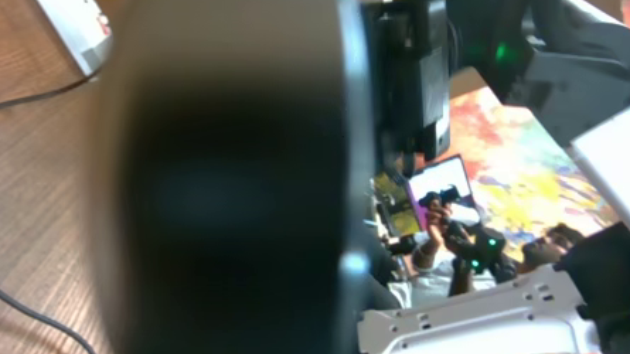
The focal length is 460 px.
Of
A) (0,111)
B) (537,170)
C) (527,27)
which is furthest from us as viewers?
(537,170)

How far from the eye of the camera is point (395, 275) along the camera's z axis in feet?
7.117

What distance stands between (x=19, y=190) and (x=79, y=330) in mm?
114

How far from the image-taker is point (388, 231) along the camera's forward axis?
2.546 meters

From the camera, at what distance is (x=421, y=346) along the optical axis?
435mm

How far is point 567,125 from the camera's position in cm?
26.4

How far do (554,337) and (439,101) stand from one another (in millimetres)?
314

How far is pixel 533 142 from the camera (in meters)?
2.714

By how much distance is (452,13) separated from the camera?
0.779ft

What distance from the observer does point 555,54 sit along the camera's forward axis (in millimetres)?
236

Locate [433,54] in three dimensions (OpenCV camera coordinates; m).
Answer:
(0.043, -0.045, 0.175)

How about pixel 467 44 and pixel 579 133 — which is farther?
pixel 579 133

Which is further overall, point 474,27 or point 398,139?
point 474,27

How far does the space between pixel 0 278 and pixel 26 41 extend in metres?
0.203

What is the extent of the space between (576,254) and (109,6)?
1.784ft

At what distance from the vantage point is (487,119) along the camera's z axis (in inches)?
103.56

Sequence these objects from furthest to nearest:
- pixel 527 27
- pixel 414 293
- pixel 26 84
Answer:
pixel 414 293, pixel 26 84, pixel 527 27

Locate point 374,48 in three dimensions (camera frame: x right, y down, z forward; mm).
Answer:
(22, -49, 179)

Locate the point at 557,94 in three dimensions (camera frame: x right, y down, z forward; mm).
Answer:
(123, -42, 248)

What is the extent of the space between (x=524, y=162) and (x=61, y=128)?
2.800m

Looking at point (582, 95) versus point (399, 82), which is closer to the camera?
point (399, 82)

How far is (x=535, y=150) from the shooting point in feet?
9.016

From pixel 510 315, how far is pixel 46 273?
0.381 metres
